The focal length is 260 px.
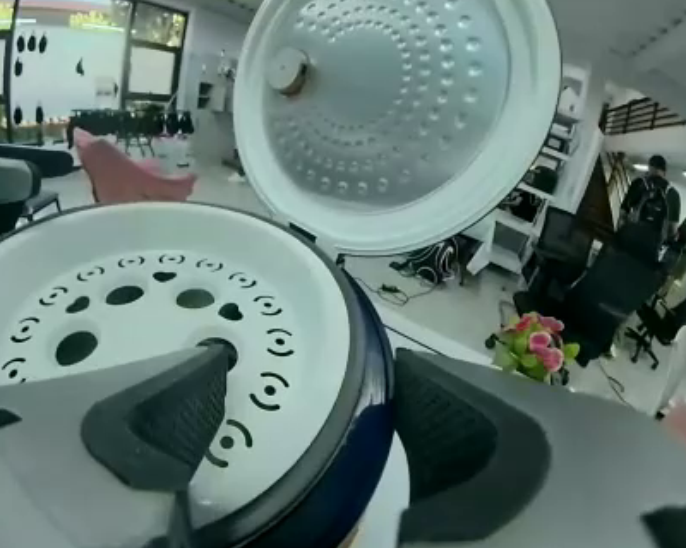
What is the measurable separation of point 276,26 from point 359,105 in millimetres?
126

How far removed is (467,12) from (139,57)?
4556 millimetres

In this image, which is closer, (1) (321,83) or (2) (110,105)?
(1) (321,83)

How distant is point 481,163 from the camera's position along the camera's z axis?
5.28 inches

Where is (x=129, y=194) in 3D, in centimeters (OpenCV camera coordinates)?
(-122.6, -41.4, 114.2)

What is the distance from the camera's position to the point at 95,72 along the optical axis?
5.966ft

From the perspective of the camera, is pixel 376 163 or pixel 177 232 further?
pixel 376 163

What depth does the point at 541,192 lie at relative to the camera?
7.715 ft

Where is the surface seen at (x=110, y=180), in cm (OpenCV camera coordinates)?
(-130.3, -47.4, 104.6)

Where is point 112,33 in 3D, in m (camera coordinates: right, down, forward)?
(-3.033, -3.069, 1.659)

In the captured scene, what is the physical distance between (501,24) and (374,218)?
15.0 centimetres

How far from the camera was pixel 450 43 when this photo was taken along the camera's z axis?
0.12 metres

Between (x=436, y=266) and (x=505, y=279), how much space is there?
1101mm

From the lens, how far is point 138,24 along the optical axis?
183.2 centimetres

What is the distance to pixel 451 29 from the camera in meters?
0.11

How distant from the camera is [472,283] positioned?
2477 millimetres

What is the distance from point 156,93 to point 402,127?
457.7cm

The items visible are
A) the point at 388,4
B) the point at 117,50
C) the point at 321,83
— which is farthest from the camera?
the point at 117,50

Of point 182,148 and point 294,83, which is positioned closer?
point 294,83

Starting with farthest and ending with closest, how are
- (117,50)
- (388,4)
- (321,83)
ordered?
(117,50) → (321,83) → (388,4)

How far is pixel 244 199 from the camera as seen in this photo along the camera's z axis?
277.1 cm

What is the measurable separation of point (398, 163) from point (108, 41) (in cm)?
452.3

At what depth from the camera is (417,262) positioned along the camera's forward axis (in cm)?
232.9
